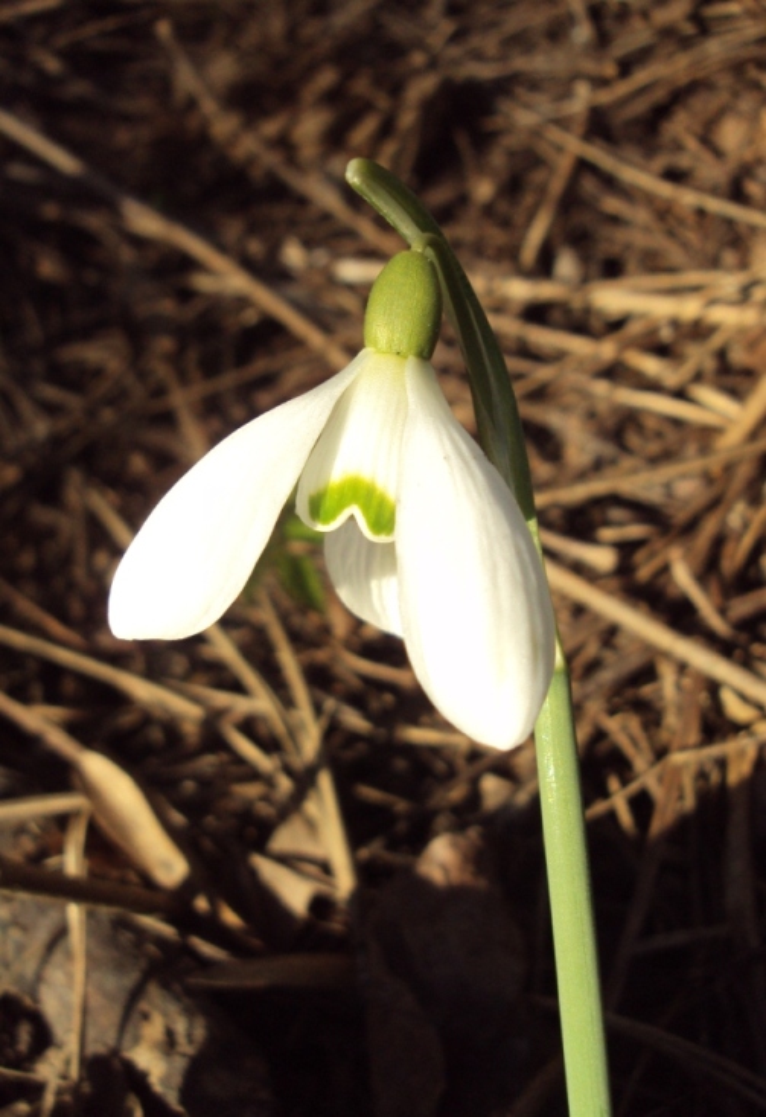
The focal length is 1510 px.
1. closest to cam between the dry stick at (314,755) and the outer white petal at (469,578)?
The outer white petal.
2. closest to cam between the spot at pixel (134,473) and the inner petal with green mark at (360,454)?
The inner petal with green mark at (360,454).
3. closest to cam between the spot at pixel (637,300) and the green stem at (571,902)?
The green stem at (571,902).
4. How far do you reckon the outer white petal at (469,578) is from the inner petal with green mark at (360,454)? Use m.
0.015 m.
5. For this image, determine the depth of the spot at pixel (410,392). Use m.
0.088 m.
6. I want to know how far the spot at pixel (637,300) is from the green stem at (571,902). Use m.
0.088 m.
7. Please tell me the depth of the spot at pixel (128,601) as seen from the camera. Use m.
0.085 m.
